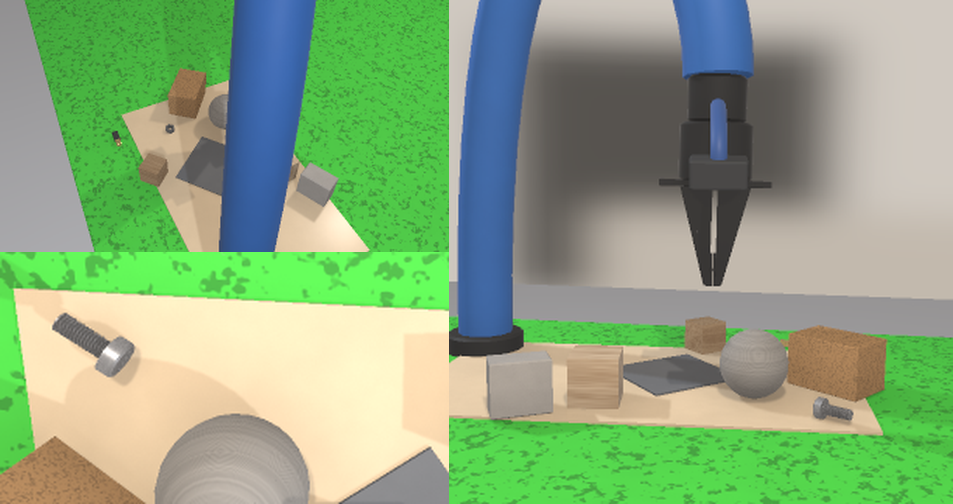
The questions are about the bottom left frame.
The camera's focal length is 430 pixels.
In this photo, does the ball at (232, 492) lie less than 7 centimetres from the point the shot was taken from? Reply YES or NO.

NO

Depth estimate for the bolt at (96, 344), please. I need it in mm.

roughly 214 millimetres

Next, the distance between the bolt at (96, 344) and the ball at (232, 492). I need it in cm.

roughly 9.6 centimetres

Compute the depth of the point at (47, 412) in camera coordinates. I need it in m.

roughly 0.246 metres

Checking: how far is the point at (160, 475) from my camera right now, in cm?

roughly 18.7 centimetres

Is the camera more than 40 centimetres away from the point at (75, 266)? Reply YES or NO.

NO

